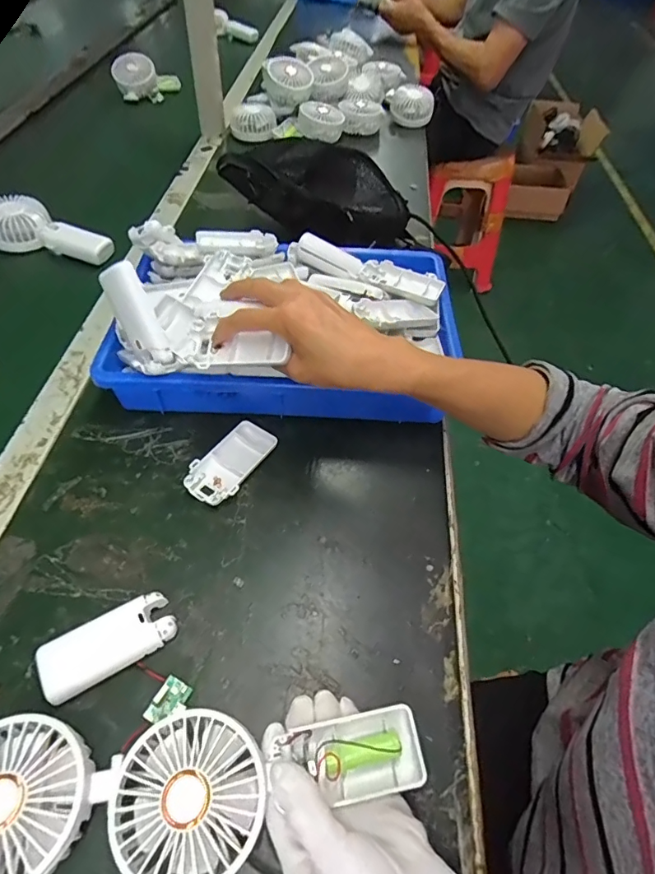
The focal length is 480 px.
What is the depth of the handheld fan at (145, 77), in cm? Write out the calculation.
Endpoints: (112, 77), (178, 77)
Real span ≈ 15.0 cm
Apparent span = 178 - 112 = 66 px
Distance = focal length * real span / apparent span = 480 * 15.0 / 66 = 109.1 cm
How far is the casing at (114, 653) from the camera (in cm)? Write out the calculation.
Endpoints: (41, 689), (174, 616)
Real span ≈ 11.3 cm
Apparent span = sqrt((174 - 41)^2 + (689 - 616)^2) = 152 px
Distance = focal length * real span / apparent span = 480 * 11.3 / 152 = 35.7 cm
